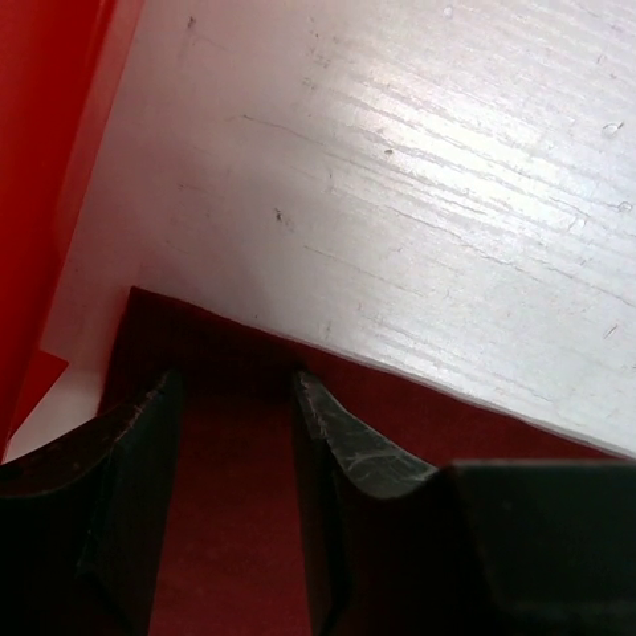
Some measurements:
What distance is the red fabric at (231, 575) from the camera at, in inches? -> 7.0 inches
